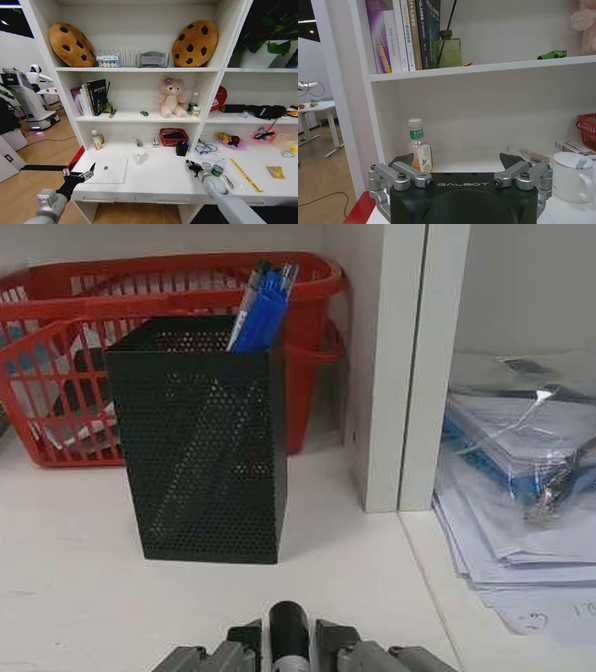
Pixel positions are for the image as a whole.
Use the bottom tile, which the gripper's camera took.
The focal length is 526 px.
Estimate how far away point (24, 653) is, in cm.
22.8
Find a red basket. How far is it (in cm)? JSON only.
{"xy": [19, 320], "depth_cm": 29.6}
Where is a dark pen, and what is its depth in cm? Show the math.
Position in the image: (288, 642)
Opposite edges: (270, 643), (309, 642)
Size in the image = √((309 − 270)² + (643 − 642)²) = 39 px
True size ≈ 1.6 cm
Depth = focal length × true size ÷ size in the image = 526 × 1.6 ÷ 39 = 21.6 cm
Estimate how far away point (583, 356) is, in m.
0.480
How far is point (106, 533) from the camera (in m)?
0.303
